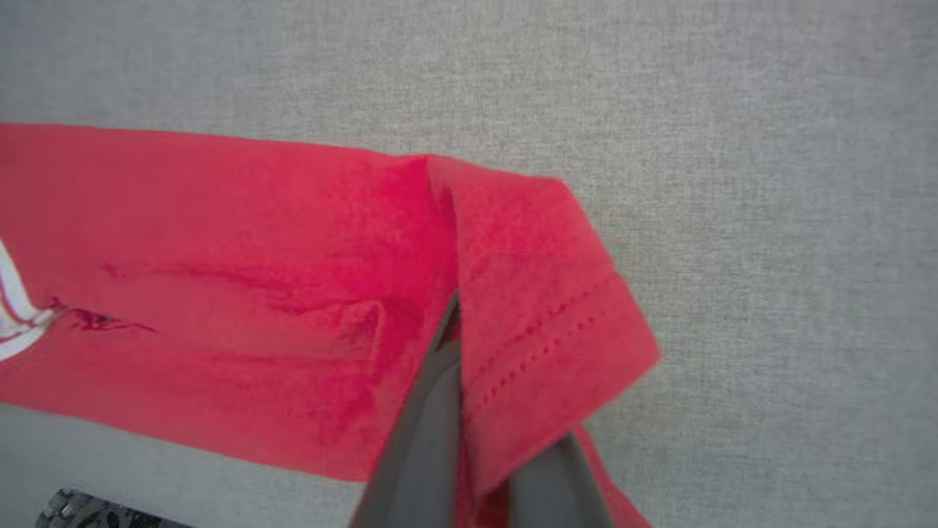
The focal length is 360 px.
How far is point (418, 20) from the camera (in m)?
0.144
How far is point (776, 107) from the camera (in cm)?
12.4
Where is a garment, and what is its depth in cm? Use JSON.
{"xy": [245, 266], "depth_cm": 15.8}
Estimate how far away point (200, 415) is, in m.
0.168
